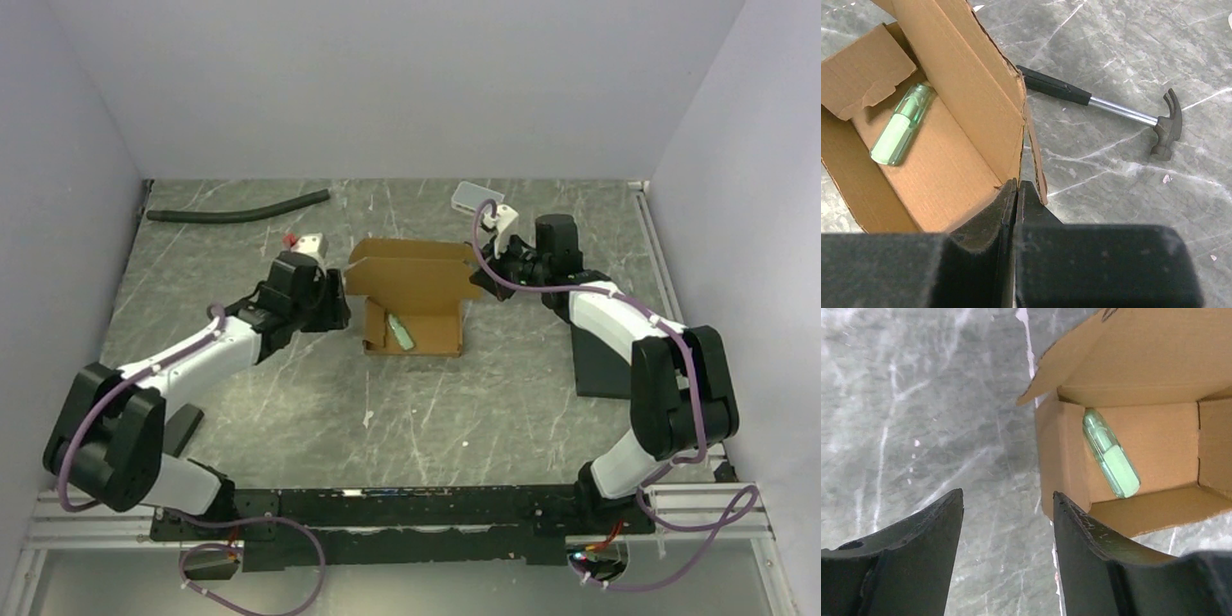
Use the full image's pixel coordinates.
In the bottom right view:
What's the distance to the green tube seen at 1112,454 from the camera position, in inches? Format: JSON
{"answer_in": 9.5}
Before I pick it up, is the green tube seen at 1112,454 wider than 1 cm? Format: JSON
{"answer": true}
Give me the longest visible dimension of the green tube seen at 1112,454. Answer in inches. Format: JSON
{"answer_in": 3.4}
